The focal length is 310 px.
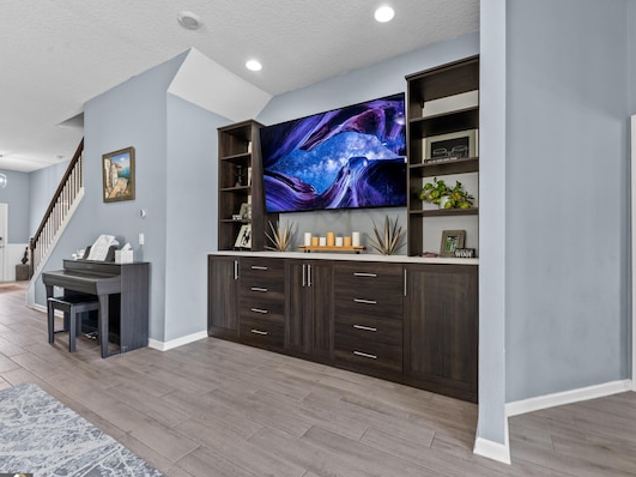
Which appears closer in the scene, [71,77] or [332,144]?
[332,144]

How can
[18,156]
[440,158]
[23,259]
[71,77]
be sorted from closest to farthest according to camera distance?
[440,158]
[71,77]
[18,156]
[23,259]

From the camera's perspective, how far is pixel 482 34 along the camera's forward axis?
1.63 meters

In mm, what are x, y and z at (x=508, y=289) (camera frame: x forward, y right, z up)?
(1967, 1291, -345)

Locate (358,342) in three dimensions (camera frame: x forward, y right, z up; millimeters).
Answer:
(2557, 357, -878)

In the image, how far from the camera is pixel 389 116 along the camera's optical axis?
279cm

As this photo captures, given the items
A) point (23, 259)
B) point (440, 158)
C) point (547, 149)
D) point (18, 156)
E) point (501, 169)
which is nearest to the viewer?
point (501, 169)

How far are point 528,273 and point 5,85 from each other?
5892mm

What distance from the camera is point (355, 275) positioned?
2576 mm

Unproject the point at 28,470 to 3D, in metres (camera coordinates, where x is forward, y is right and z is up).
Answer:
(1.59, -1.40, -1.13)

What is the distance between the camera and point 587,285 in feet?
6.85

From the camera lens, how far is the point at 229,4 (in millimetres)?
2466

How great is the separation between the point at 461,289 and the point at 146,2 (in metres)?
3.23

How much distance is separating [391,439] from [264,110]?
12.2 ft

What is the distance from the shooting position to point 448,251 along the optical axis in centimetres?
255

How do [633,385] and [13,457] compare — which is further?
[633,385]

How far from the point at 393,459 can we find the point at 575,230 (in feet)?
6.46

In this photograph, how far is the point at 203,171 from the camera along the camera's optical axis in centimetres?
363

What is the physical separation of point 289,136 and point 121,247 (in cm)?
234

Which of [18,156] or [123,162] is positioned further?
[18,156]

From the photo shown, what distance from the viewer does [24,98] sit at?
14.2 feet

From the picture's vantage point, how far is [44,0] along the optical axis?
101 inches

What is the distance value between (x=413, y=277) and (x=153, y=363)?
8.02 feet
